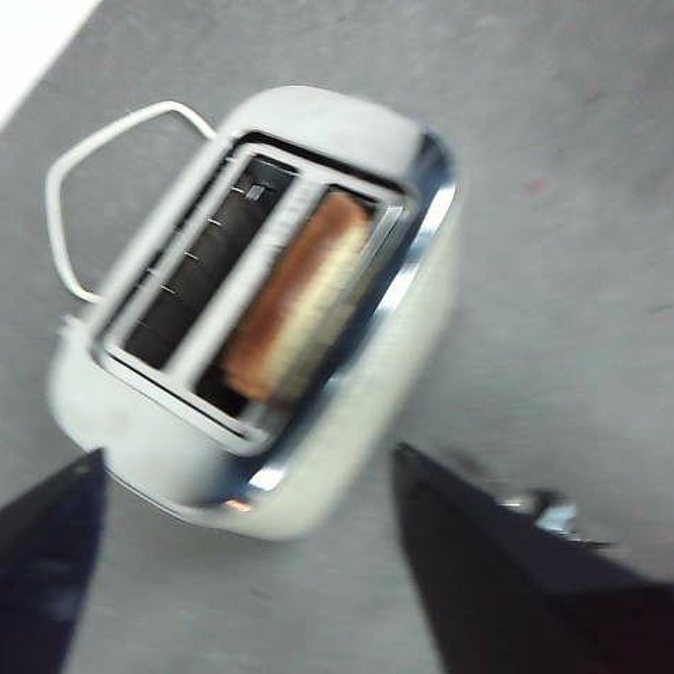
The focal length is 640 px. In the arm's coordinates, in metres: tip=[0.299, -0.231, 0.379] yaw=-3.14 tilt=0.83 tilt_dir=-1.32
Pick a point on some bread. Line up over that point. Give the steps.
Bread: at (296, 302)
Where the gripper would land: (392, 598)
Offset right in the image ≈ -0.020 m
Offset up in the image ≈ 0.128 m
Image right, in the arm's axes = (cos(yaw), sin(yaw)) = (cos(-3.14), sin(-3.14)) = (-1.000, -0.002)
Image up, in the arm's axes = (-sin(yaw), cos(yaw)) = (0.002, -1.000)
Move = offset right * image right + offset up * image up = -0.020 * (-1.000, -0.002) + 0.128 * (0.002, -1.000) = (0.020, -0.128) m
Goal = tip + move = (0.299, -0.231) + (0.020, -0.128) = (0.319, -0.359) m
Length of the move = sqrt(0.020^2 + (-0.128)^2) = 0.130 m
Already lined up (within 0.02 m)? 0.130 >= 0.02, so no
